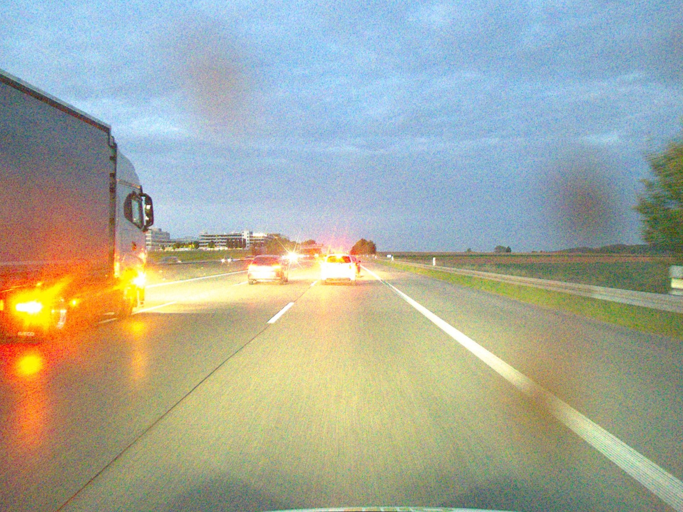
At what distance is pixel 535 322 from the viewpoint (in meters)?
15.6

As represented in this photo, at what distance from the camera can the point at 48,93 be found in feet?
38.4

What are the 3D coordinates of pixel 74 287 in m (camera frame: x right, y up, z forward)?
(-5.16, -0.58, 13.50)

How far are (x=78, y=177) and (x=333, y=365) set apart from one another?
255 inches

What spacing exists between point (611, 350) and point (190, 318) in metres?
9.58

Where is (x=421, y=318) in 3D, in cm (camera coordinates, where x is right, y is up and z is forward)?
(192, -144, 1649)

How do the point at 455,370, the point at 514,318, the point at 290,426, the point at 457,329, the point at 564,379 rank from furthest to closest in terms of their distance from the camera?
the point at 514,318, the point at 457,329, the point at 455,370, the point at 564,379, the point at 290,426

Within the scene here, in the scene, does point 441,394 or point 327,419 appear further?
point 441,394

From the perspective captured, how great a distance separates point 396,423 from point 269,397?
170cm

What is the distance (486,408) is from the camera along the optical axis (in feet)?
22.6

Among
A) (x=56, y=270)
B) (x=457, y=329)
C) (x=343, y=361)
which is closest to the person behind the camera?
(x=343, y=361)

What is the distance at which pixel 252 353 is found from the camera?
10609mm

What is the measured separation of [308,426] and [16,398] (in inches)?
129

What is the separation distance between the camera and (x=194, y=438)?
233 inches

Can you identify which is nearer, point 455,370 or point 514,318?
point 455,370

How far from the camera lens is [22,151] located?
427 inches

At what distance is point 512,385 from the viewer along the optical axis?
318 inches

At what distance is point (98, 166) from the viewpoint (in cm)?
1423

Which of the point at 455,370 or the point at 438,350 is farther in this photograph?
the point at 438,350

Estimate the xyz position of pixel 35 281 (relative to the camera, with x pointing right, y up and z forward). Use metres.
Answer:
(-4.92, -0.40, 11.26)

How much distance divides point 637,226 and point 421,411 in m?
16.6

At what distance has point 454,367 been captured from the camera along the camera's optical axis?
9.43 metres

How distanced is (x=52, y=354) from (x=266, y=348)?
3209 millimetres
